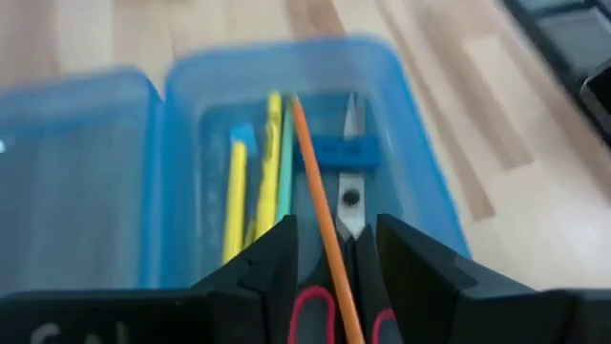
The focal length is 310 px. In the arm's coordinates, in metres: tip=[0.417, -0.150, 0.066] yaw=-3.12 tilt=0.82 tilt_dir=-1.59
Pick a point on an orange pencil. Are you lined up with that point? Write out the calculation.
Orange pencil: at (320, 206)
Where the gripper would land if lowered straight down: (323, 264)
Gap right in the picture ≈ -0.002 m
Gap up in the picture ≈ 0.028 m
Picture right, in the arm's axes = (cos(yaw), sin(yaw)) = (cos(-3.12), sin(-3.12)) = (-1.000, -0.022)
Picture up, in the arm's axes = (-sin(yaw), cos(yaw)) = (0.022, -1.000)
Move = gap right × picture right + gap up × picture up = -0.002 × (-1.000, -0.022) + 0.028 × (0.022, -1.000) = (0.003, -0.028) m
Target = tip + move = (0.417, -0.150) + (0.003, -0.028) = (0.420, -0.178) m
Length of the move = √(0.003² + (-0.028)²) = 0.028 m
Lined up (within 0.02 m)? 0.028 ≥ 0.02, so no
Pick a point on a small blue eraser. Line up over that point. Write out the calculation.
Small blue eraser: at (345, 151)
Where the gripper would land if lowered straight down: (323, 264)
Gap right in the picture ≈ 0.014 m
Gap up in the picture ≈ 0.068 m
Picture right, in the arm's axes = (cos(yaw), sin(yaw)) = (cos(-3.12), sin(-3.12)) = (-1.000, -0.022)
Picture up, in the arm's axes = (-sin(yaw), cos(yaw)) = (0.022, -1.000)
Move = gap right × picture right + gap up × picture up = 0.014 × (-1.000, -0.022) + 0.068 × (0.022, -1.000) = (-0.013, -0.068) m
Target = tip + move = (0.417, -0.150) + (-0.013, -0.068) = (0.404, -0.218) m
Length of the move = √((-0.013)² + (-0.068)²) = 0.069 m
Lined up already (within 0.02 m)? 0.069 ≥ 0.02, so no
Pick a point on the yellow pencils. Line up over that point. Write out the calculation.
Yellow pencils: at (235, 195)
Where the gripper would land if lowered straight down: (323, 264)
Gap right in the picture ≈ -0.050 m
Gap up in the picture ≈ 0.038 m
Picture right, in the arm's axes = (cos(yaw), sin(yaw)) = (cos(-3.12), sin(-3.12)) = (-1.000, -0.022)
Picture up, in the arm's axes = (-sin(yaw), cos(yaw)) = (0.022, -1.000)
Move = gap right × picture right + gap up × picture up = -0.050 × (-1.000, -0.022) + 0.038 × (0.022, -1.000) = (0.051, -0.037) m
Target = tip + move = (0.417, -0.150) + (0.051, -0.037) = (0.468, -0.187) m
Length of the move = √(0.051² + (-0.037)²) = 0.063 m
Lined up already (within 0.02 m)? 0.063 ≥ 0.02, so no
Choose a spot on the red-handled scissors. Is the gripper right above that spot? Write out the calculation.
Red-handled scissors: at (348, 191)
Where the gripper would land if lowered straight down: (323, 264)
Gap right in the picture ≈ 0.016 m
Gap up in the picture ≈ 0.043 m
Picture right, in the arm's axes = (cos(yaw), sin(yaw)) = (cos(-3.12), sin(-3.12)) = (-1.000, -0.022)
Picture up, in the arm's axes = (-sin(yaw), cos(yaw)) = (0.022, -1.000)
Move = gap right × picture right + gap up × picture up = 0.016 × (-1.000, -0.022) + 0.043 × (0.022, -1.000) = (-0.015, -0.043) m
Target = tip + move = (0.417, -0.150) + (-0.015, -0.043) = (0.402, -0.193) m
Length of the move = √((-0.015)² + (-0.043)²) = 0.046 m
Lined up (within 0.02 m)? 0.046 ≥ 0.02, so no
